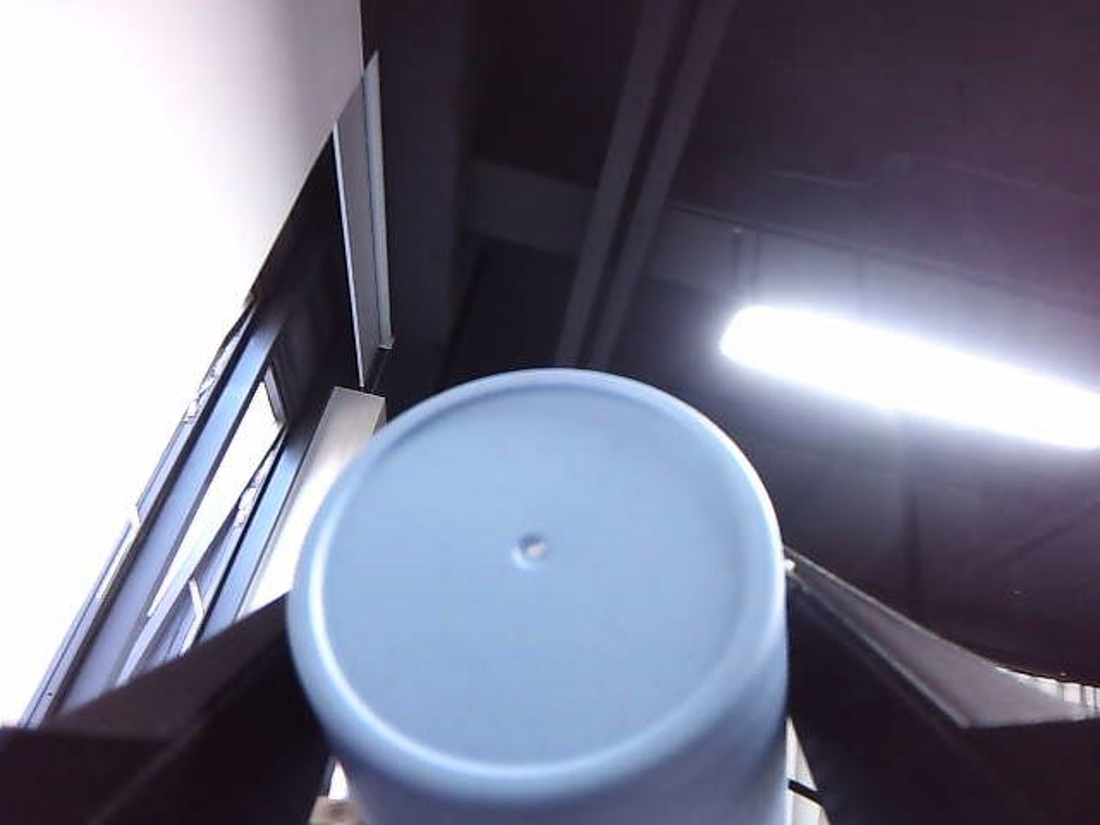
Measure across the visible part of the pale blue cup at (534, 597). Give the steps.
True size ≈ 5.8 cm
Endpoints: (287, 597), (786, 597)
Size in pixels = 786 − 287 = 499 px
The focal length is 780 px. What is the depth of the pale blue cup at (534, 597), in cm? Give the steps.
Distance from the camera = focal length × true size ÷ size in pixels = 780 × 5.8 ÷ 499 = 9.1 cm
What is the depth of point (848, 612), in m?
0.10
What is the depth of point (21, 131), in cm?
86.5
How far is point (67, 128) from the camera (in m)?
0.93
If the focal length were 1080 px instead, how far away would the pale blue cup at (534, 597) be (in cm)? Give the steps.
Distance from the camera = focal length × true size ÷ size in pixels = 1080 × 5.8 ÷ 499 = 12.6 cm
